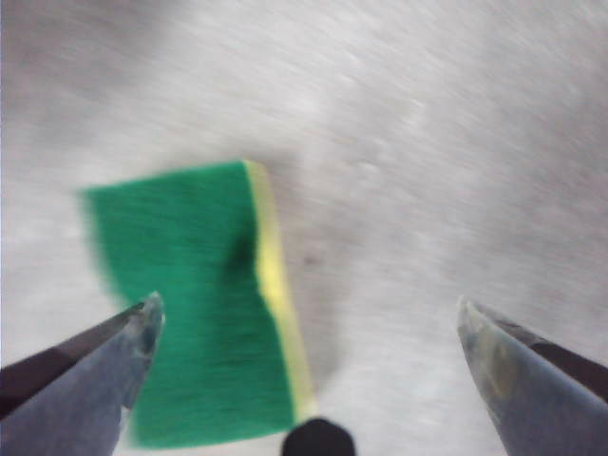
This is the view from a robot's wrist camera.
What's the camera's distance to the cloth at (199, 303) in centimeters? 17.3 cm
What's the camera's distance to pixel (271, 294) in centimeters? 17.5 cm
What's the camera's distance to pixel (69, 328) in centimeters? 19.4 cm
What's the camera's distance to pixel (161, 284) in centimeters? 17.5 cm
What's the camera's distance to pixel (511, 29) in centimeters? 18.3 cm
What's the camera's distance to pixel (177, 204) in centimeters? 17.5 cm
